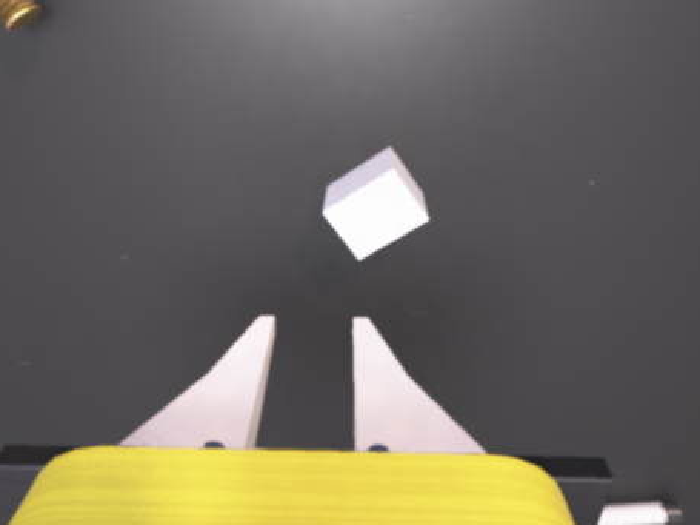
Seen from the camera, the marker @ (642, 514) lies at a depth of 13.0 in.
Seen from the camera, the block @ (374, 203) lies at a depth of 8.3 in.
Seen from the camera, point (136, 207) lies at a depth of 9.8 in.
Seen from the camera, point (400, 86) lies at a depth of 8.5 in.
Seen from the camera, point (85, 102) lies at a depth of 8.8 in.
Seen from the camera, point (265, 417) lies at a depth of 12.5 in.
